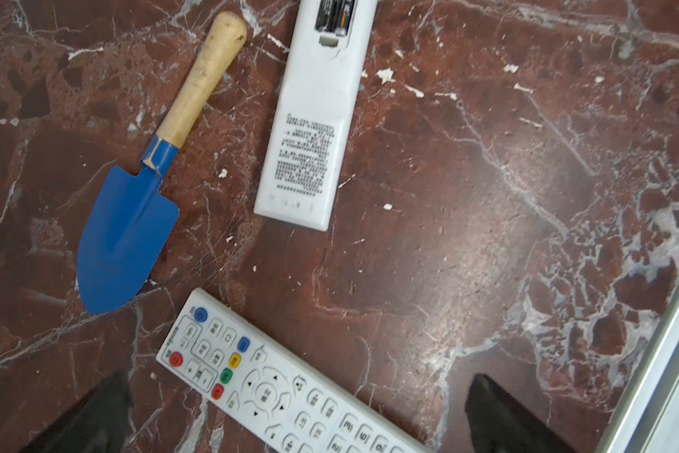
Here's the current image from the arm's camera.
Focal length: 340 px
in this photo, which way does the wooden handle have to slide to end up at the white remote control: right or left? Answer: Right.
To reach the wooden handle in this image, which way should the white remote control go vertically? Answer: Up.
